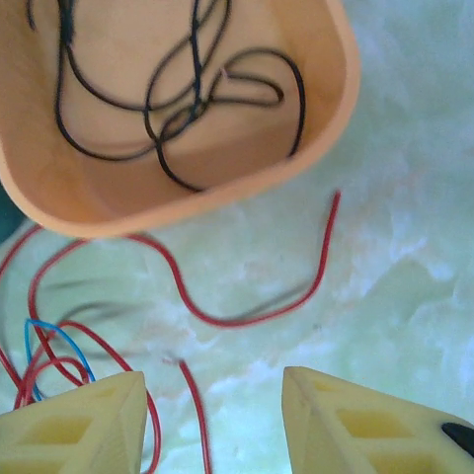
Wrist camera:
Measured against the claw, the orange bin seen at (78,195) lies left.
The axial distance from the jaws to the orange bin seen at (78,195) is 5 in.
